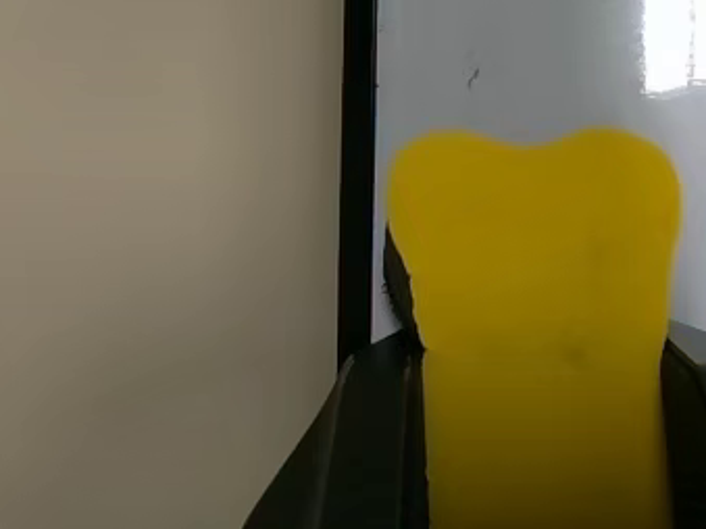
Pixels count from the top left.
Q1. If I'm looking through this camera, how far away is the surface at (x=621, y=282)? Roughly is fine.
A1. Depth: 8 cm.

Q2. Would you say the surface at (x=619, y=65) is behind the yellow eraser seen at (x=544, y=411), depth-wise, from the camera's view? (yes/no)
A2. Yes

Q3. how far away is the surface at (x=432, y=286) from the camera in this shot
Roughly is fine.
A3. 9 cm or so.

Q4. Based on this photo, what's the distance between the yellow eraser seen at (x=544, y=411) and the surface at (x=432, y=286)? Roughly is fine.
A4. They're about 2 cm apart.

Q5. Between the surface at (x=623, y=490) and the surface at (x=621, y=282), how far is it? Roughly is fine.
A5. Estimated: 2 cm.

Q6. How far apart are the surface at (x=619, y=65) and the surface at (x=632, y=259) in real space, point to point? Roughly is fine.
A6. Just about 4 cm.

Q7. Quick one: depth of the surface at (x=632, y=259)? Roughly is fine.
A7. The camera is 8 cm from the surface at (x=632, y=259).

